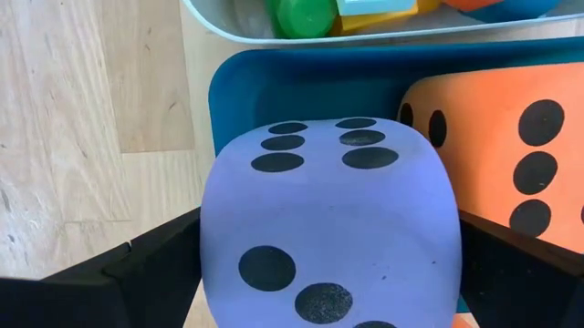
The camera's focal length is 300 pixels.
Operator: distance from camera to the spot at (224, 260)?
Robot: 8cm
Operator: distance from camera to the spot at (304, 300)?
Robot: 8cm
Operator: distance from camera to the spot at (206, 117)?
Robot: 18cm
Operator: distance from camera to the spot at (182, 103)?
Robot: 18cm
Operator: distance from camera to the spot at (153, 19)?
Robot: 17cm
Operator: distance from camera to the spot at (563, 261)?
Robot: 6cm
